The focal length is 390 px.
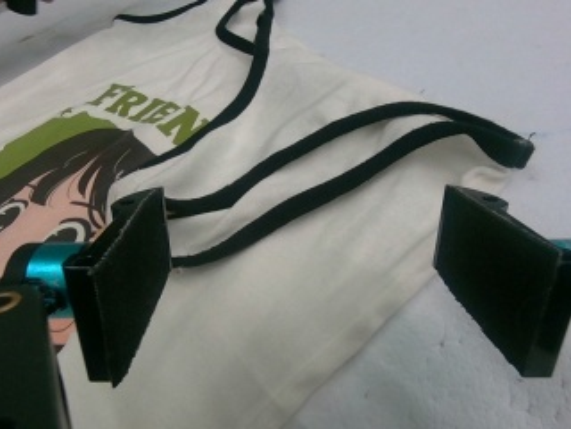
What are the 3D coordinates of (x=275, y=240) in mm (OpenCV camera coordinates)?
(-4, 10, 147)

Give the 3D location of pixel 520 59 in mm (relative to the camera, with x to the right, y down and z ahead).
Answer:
(127, -84, 216)

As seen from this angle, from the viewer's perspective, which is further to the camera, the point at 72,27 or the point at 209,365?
the point at 72,27

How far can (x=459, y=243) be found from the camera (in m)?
0.093

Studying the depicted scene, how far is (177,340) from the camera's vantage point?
12.5cm

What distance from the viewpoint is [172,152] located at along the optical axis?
0.195 metres

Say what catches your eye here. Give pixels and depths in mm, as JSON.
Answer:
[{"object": "black-trimmed strap", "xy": [493, 140], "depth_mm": 159}]

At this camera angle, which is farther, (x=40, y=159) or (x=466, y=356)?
(x=40, y=159)

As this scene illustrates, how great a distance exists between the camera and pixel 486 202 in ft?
0.288

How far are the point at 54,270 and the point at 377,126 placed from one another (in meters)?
0.149

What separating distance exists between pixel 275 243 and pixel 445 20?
21.0 cm

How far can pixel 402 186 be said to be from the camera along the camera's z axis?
15.9cm

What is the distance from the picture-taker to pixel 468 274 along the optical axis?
0.090m

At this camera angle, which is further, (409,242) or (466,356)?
(409,242)

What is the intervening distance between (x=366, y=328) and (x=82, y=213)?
0.446ft

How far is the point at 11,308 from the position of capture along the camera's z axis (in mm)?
59

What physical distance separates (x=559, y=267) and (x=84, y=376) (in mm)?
130

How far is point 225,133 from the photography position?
201 millimetres
